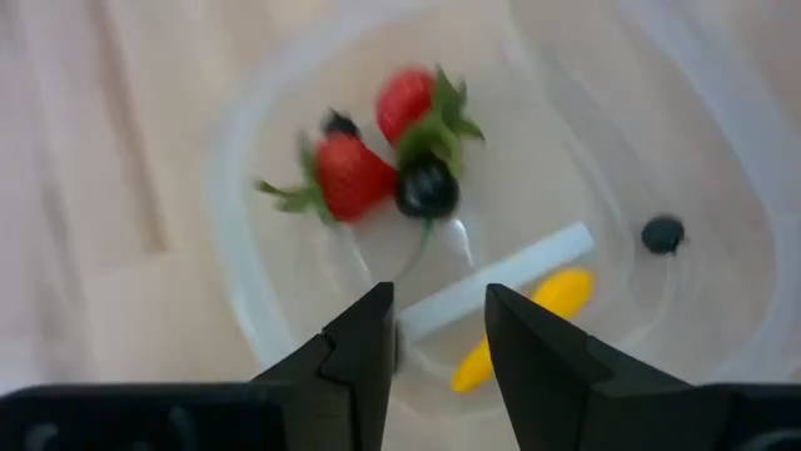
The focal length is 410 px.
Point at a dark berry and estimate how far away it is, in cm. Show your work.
Location: (427, 188)
Endpoints: (427, 153), (427, 219)
Apparent size = 219 - 153 = 66 px
Real size ≈ 2.5 cm
Distance = focal length * real size / apparent size = 410 * 2.5 / 66 = 15.5 cm
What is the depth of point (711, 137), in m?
0.172
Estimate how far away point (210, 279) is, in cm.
17.3
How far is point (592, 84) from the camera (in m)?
0.179
